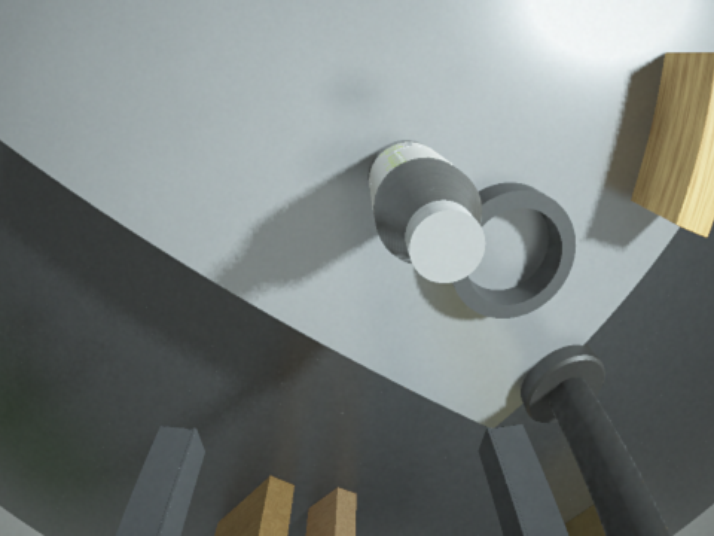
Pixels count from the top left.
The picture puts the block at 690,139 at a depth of 0.193 m.
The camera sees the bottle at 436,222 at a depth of 0.140 m.
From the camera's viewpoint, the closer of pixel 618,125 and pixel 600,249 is pixel 618,125.
